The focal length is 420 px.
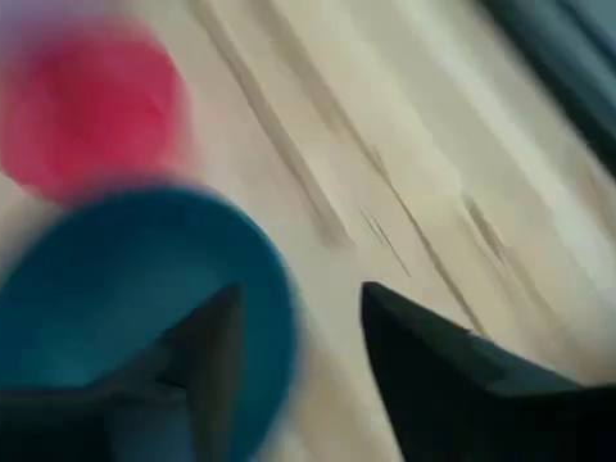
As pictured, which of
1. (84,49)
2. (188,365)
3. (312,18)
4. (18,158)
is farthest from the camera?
(312,18)

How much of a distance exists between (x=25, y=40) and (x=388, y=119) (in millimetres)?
254

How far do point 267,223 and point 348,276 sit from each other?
2.35 inches

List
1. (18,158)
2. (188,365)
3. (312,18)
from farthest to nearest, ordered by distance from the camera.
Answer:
(312,18)
(18,158)
(188,365)

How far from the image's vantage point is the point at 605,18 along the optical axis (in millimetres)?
330

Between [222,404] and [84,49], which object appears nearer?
[222,404]

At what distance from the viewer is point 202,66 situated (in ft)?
0.92

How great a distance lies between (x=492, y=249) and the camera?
280 millimetres

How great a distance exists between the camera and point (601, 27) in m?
0.33

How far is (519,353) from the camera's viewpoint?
0.27 meters

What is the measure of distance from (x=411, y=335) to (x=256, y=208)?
0.629ft

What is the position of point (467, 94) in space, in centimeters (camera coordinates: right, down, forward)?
(11.2, -9.6, 30.4)

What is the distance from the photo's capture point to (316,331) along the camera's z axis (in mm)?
250

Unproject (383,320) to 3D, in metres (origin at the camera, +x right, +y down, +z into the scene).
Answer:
(0.016, 0.020, 0.093)

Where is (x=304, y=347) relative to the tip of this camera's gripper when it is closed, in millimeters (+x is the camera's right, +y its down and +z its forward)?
(-2, 50, 137)

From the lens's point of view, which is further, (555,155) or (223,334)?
(555,155)

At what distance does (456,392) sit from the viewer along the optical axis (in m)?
0.07

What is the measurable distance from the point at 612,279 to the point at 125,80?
346 millimetres

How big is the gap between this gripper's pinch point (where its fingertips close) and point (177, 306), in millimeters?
141

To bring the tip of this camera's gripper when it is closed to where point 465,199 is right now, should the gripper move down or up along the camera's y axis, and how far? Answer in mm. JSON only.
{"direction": "up", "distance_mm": 39}

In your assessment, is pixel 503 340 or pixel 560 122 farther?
pixel 560 122

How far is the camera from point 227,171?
264mm

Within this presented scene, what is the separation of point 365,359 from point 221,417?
0.18 meters

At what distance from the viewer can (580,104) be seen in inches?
12.41

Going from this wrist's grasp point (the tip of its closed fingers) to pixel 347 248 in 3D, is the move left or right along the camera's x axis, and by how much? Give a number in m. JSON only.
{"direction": "right", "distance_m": 0.024}

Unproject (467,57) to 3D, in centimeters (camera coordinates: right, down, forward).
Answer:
(11.5, -12.6, 31.2)

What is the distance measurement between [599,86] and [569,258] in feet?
0.42
